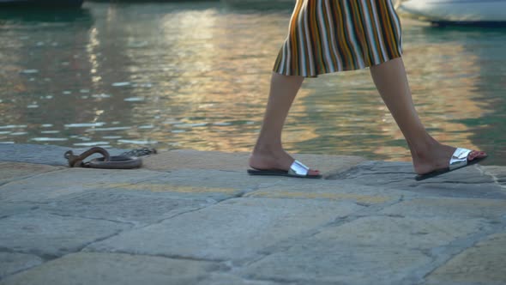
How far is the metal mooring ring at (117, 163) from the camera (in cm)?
670.8
